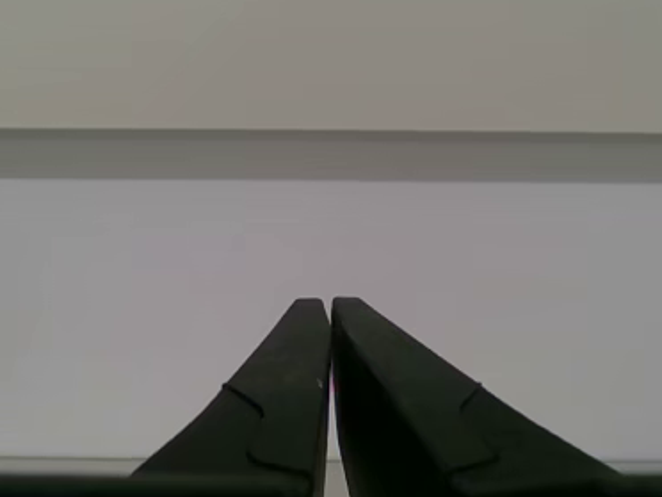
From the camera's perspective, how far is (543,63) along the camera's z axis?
40.6 cm

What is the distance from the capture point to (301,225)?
0.477 m

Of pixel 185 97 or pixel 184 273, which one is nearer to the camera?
pixel 185 97

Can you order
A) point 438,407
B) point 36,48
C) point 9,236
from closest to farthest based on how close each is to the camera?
point 438,407, point 36,48, point 9,236

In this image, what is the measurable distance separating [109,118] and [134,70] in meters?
0.036

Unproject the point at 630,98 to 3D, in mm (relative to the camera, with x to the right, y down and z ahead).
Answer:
(175, -88, 426)

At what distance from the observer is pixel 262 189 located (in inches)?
18.36

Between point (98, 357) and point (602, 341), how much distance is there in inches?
13.94

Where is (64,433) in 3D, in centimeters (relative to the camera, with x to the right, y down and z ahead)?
(-19.8, 13.8, 50.9)

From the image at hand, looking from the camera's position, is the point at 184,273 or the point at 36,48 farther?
the point at 184,273

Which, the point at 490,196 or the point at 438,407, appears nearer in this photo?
the point at 438,407

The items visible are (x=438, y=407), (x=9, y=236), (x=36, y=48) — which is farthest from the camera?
(x=9, y=236)

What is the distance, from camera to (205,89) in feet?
1.307

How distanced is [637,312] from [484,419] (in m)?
0.483

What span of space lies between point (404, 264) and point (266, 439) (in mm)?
418

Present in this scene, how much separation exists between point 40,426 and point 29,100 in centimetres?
26.4

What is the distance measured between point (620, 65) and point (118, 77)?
28.8 centimetres

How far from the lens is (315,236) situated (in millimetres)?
480

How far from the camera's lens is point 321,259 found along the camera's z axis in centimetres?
48.6

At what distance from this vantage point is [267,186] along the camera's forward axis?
466 mm

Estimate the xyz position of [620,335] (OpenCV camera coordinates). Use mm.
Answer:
(197, 59, 506)

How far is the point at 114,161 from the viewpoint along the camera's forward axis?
454 millimetres

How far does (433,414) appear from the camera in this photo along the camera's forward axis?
0.228 ft
